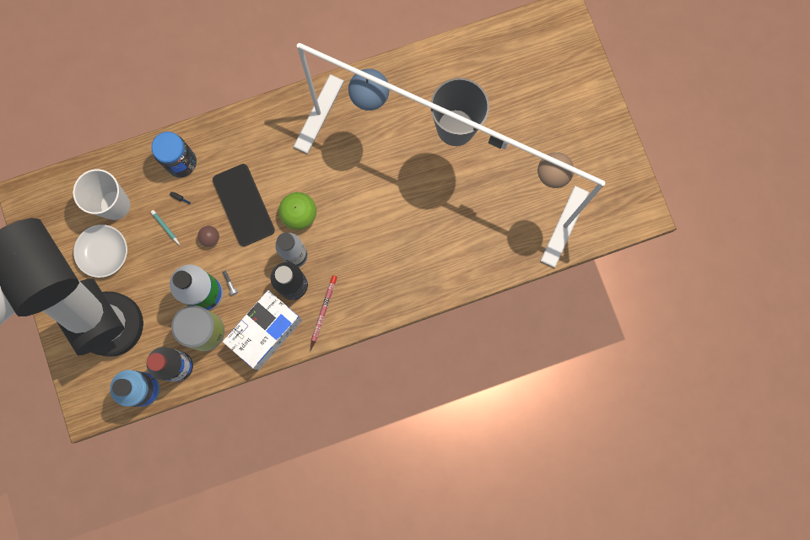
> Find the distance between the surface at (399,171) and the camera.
I'd say 1.81 metres.
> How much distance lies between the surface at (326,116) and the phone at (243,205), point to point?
I get 0.23 metres.
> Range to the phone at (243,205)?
It's roughly 1.79 metres from the lens.
